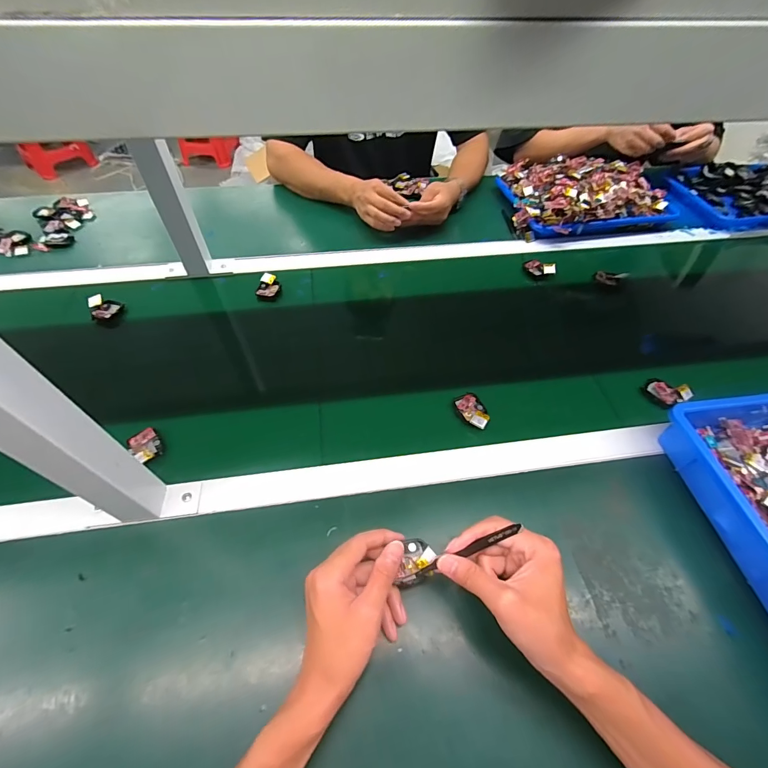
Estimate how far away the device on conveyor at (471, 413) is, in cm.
51.5
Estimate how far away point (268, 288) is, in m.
0.650
